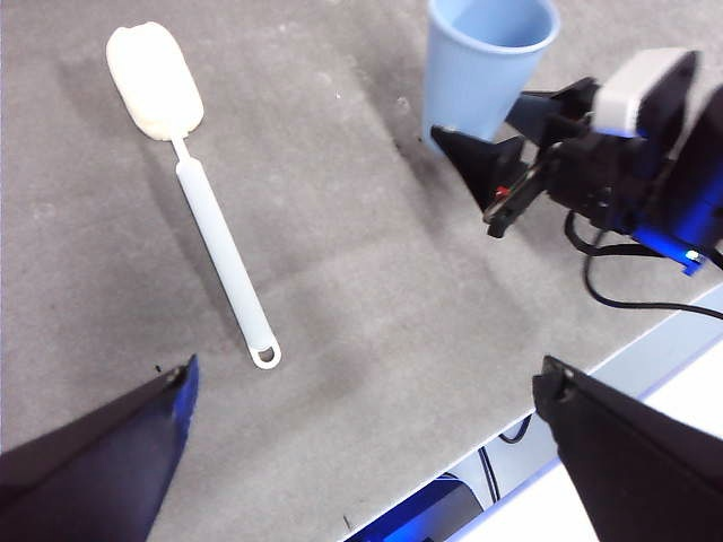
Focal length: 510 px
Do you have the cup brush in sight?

yep

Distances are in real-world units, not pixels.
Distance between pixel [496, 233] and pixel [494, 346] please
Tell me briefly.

Best guess: 0.102 m.

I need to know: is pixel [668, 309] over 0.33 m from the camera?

yep

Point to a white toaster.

I can't answer that: there isn't a white toaster in the photo.

